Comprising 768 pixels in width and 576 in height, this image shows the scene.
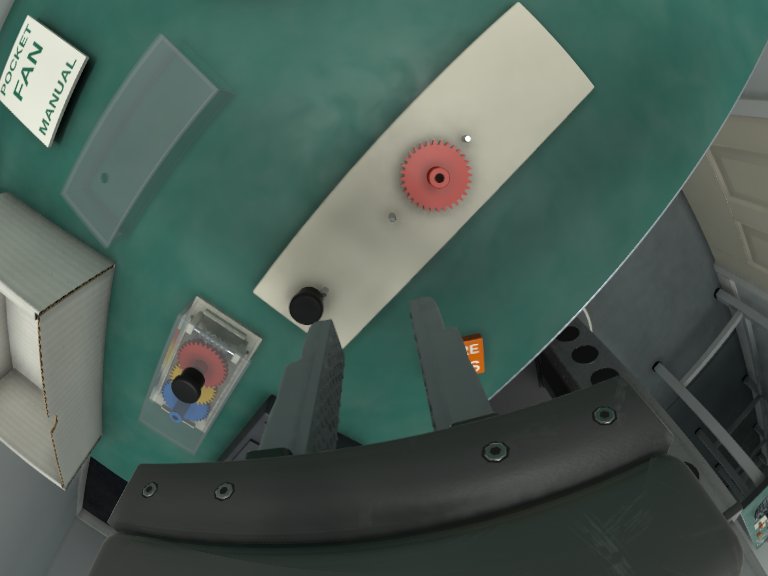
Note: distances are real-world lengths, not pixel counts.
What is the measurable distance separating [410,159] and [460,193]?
35 mm

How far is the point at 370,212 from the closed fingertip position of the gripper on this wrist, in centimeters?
9.1

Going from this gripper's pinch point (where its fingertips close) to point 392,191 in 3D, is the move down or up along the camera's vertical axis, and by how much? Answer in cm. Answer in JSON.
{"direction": "up", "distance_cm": 7.5}

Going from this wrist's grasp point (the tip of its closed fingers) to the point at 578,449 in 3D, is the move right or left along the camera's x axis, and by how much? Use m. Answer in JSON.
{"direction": "right", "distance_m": 0.035}

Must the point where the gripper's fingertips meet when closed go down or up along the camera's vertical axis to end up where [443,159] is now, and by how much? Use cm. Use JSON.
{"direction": "up", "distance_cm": 9.0}

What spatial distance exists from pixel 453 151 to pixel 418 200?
0.115ft

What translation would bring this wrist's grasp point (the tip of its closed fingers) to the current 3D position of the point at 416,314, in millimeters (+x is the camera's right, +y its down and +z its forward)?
(16, -8, -18)

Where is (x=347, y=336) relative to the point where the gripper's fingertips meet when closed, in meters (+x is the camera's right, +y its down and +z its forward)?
(-0.022, 0.016, 0.098)

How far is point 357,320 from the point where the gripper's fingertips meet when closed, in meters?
0.10

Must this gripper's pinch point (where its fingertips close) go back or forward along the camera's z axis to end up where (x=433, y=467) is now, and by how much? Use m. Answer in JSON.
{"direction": "back", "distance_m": 0.097}

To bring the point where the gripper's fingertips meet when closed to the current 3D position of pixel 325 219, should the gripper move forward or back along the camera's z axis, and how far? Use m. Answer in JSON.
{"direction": "forward", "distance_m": 0.066}

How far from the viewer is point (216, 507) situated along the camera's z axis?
5.4 centimetres

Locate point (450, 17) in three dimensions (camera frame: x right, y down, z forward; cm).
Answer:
(4.1, -16.5, 17.7)

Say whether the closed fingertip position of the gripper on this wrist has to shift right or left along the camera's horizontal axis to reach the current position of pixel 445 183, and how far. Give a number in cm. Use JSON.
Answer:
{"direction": "right", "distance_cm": 3.7}

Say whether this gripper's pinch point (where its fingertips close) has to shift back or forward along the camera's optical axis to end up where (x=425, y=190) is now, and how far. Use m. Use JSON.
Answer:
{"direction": "forward", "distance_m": 0.050}

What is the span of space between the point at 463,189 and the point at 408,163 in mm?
35

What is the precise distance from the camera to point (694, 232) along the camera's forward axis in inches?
40.87

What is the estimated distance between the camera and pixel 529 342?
0.27 meters

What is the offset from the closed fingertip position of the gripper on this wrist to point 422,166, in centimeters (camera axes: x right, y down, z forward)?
(2.5, -8.6, 4.5)

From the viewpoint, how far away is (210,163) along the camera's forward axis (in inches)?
8.18
